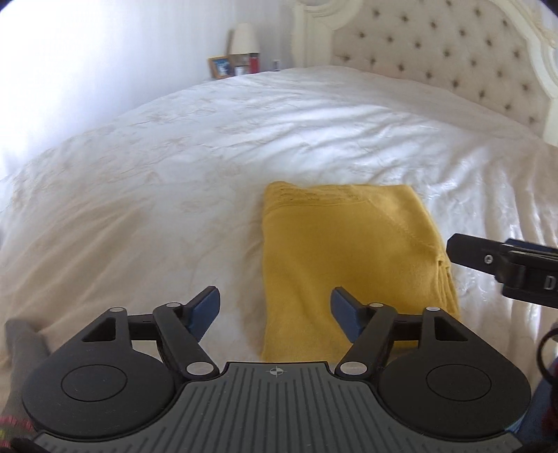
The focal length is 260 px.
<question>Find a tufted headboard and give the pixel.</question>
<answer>(450, 52)</answer>
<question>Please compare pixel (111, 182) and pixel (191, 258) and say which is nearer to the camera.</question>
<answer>pixel (191, 258)</answer>
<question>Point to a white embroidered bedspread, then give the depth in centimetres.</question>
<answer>(195, 146), 47.8 centimeters</answer>
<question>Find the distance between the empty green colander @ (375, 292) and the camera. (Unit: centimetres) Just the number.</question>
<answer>No empty green colander in view.</answer>
